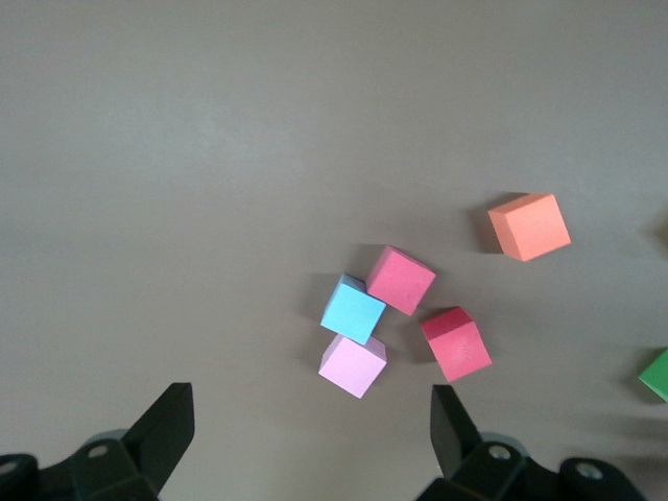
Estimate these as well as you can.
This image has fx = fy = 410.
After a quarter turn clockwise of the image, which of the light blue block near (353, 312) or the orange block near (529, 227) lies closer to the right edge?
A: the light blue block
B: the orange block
B
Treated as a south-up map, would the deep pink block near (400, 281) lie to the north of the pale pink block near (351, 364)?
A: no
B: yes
A
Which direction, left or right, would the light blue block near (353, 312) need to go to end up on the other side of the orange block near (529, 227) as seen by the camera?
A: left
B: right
B
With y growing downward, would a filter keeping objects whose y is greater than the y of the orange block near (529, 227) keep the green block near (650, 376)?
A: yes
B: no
A
